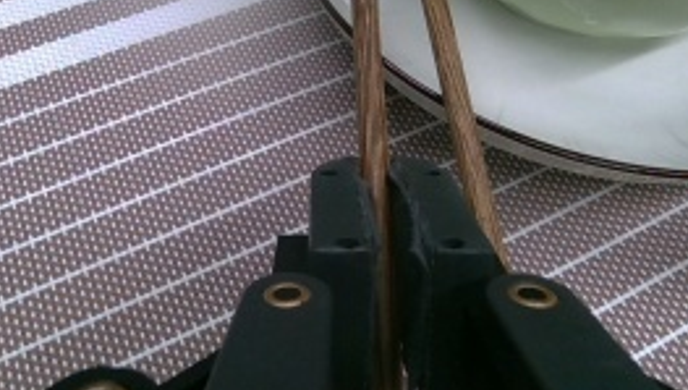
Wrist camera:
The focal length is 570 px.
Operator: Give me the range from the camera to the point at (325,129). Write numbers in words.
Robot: Sixteen centimetres
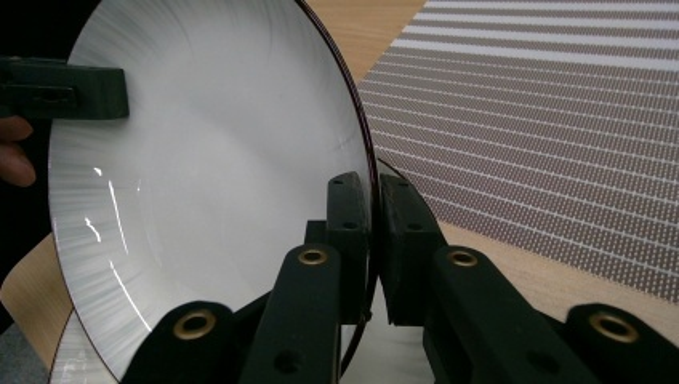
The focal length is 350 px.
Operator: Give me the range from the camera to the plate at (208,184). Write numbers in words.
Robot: Sixteen centimetres
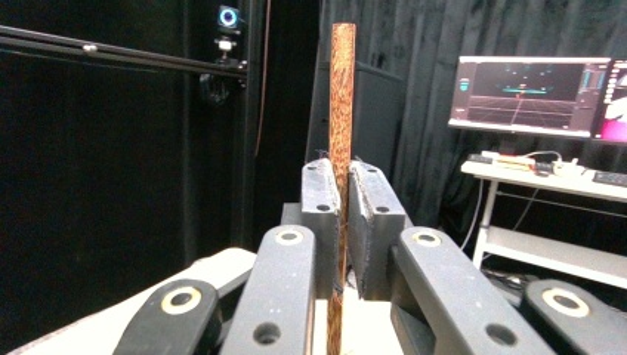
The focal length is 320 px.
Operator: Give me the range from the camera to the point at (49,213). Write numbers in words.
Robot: One hundred centimetres
